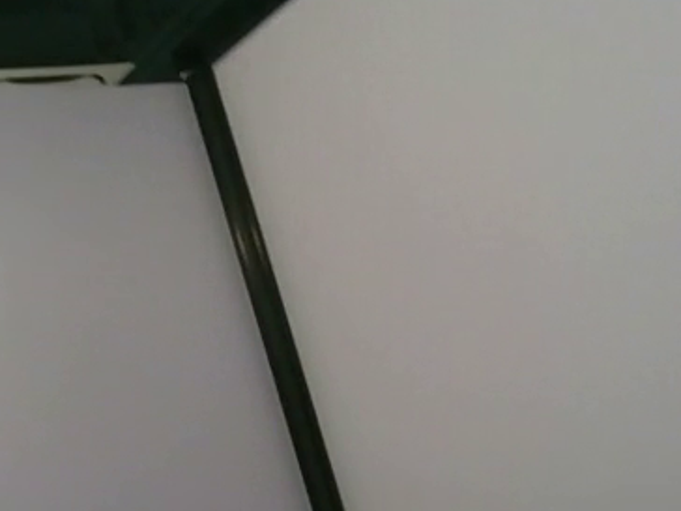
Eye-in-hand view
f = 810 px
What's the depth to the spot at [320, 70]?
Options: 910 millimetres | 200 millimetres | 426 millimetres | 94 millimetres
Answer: 910 millimetres
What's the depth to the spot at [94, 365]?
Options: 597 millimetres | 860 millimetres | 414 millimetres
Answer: 860 millimetres
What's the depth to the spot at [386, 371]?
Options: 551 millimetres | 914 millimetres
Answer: 914 millimetres
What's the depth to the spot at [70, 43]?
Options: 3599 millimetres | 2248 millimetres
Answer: 3599 millimetres
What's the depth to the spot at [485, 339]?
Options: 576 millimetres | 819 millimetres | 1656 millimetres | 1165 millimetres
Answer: 819 millimetres
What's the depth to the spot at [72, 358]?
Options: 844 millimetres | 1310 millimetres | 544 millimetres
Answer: 844 millimetres
